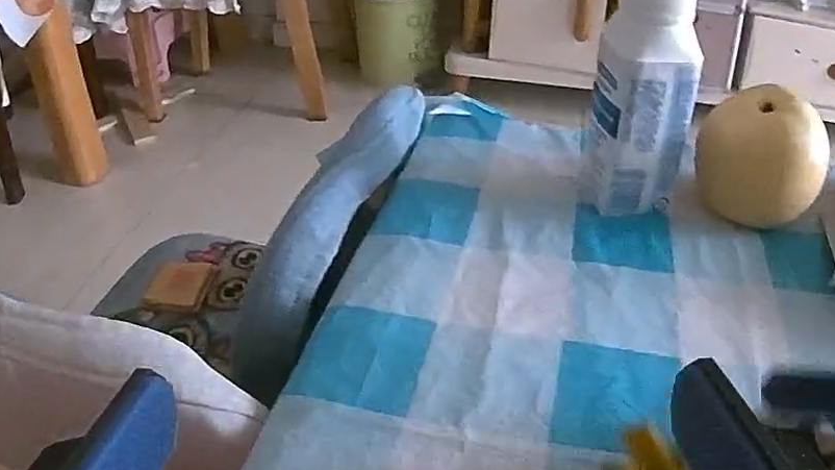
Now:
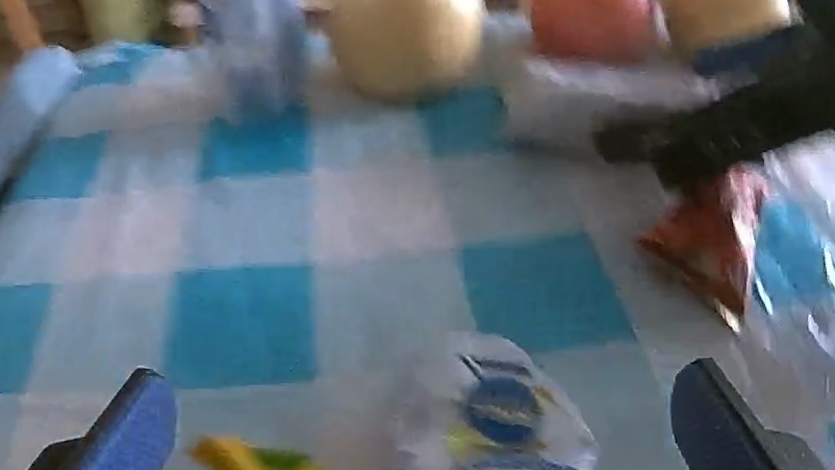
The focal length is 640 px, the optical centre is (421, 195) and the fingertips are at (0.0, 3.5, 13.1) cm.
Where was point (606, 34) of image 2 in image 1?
out of view
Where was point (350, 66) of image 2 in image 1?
[709, 185]
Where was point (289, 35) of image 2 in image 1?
[672, 147]
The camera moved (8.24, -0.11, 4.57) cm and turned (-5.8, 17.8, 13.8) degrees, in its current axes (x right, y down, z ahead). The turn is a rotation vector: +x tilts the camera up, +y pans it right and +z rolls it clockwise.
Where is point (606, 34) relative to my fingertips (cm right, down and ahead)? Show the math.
In image 1: out of view, so can't triangulate
Depth by eye ≈ 32.6 cm
Right of the camera ≈ 9.9 cm
Down from the camera ≈ -8.6 cm
From the fingertips = (right, down, depth) - fingertips = (9.9, -8.6, 32.6) - (0.0, 3.5, 13.1) = (9.9, -12.1, 19.5) cm
Between the fingers? no
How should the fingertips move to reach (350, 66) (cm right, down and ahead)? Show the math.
In image 1: (709, 185)
Lens distortion: too large to triangulate
Depth by eye ≈ 31.7 cm
Right of the camera = (x - centre x) * depth / focal length = (350 - 421) * 31.7 / 640 = -3.5 cm
Down from the camera = (y - centre y) * depth / focal length = (66 - 195) * 31.7 / 640 = -6.4 cm
From the fingertips = (right, down, depth) - fingertips = (-3.5, -6.4, 31.7) - (0.0, 3.5, 13.1) = (-3.5, -9.9, 18.6) cm
Between the fingers? no
